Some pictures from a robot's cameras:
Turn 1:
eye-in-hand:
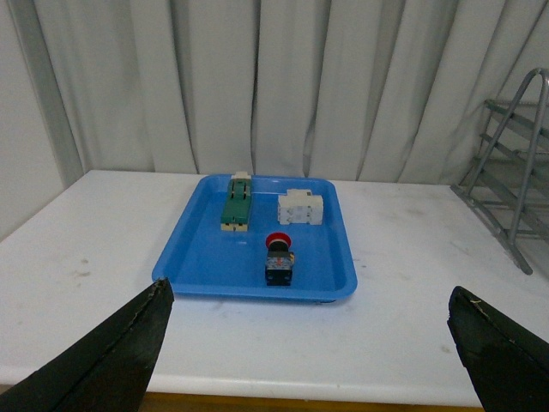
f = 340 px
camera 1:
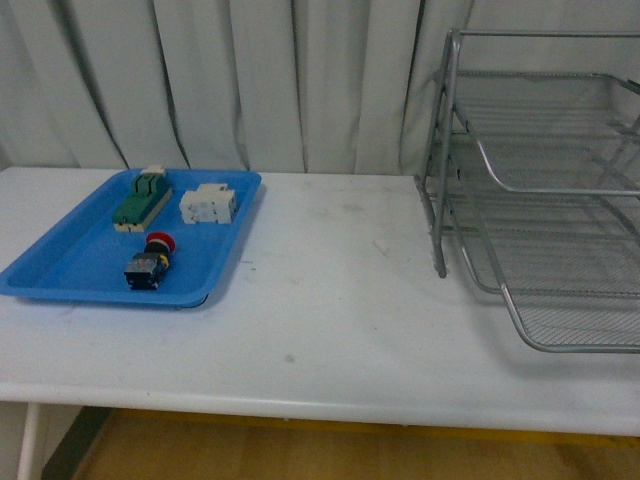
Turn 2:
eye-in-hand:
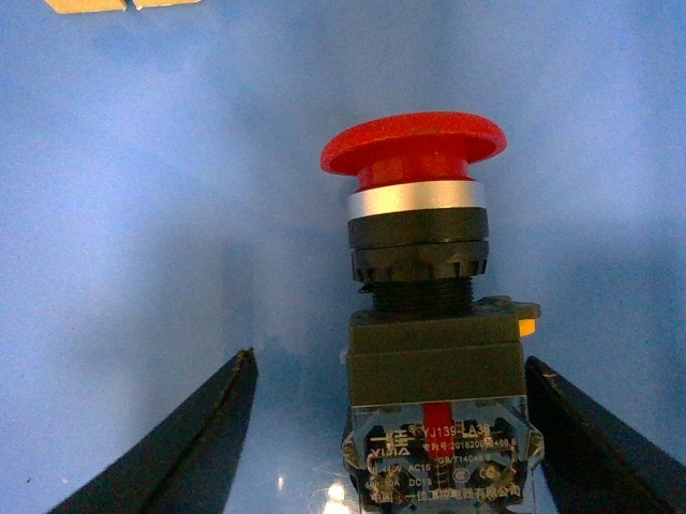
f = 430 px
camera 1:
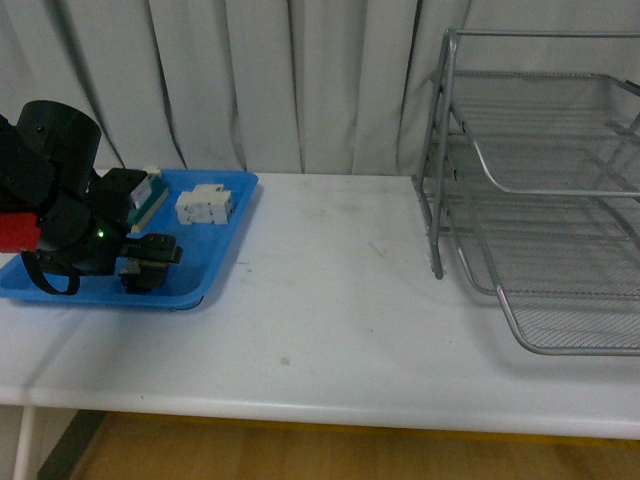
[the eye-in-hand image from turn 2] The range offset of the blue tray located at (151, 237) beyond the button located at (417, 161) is 3.8 cm.
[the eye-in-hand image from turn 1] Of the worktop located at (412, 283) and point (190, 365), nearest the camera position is point (190, 365).
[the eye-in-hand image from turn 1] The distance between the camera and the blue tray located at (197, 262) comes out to 50.1 cm.
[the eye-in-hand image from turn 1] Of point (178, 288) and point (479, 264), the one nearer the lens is point (178, 288).
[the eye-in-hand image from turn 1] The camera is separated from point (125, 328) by 7.6 cm.
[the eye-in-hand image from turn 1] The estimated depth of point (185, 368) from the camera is 35.7 cm.
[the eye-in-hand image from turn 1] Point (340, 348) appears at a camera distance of 38.4 cm.
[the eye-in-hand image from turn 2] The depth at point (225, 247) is 11.5 cm.
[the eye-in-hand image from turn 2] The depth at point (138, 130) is 11.9 cm.
